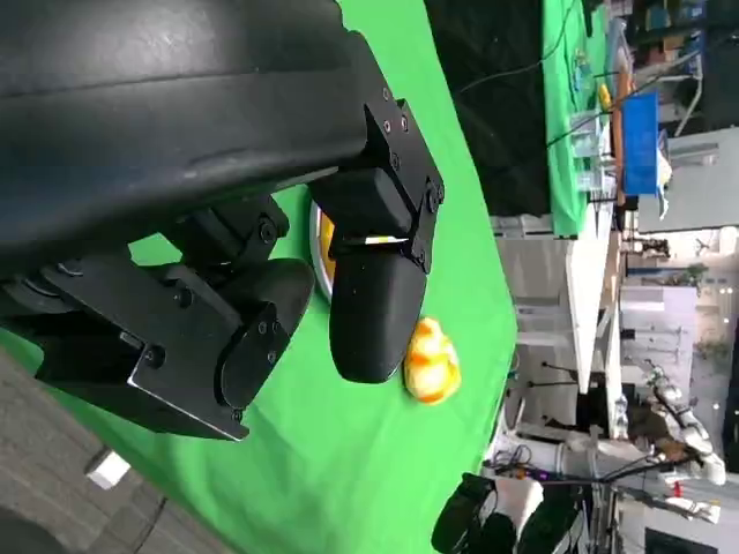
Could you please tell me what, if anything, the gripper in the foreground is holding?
Nothing, as far as can be seen.
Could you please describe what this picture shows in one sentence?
A black robotic gripper hovers over a green-covered table with a soft-looking orange and white item and a partly hidden round dish on it, while a cluttered room with other robotic equipment appears sideways in the background.
Pixel (x=385, y=43) is less than 100 centimetres from camera, true? (Y/N)
Y
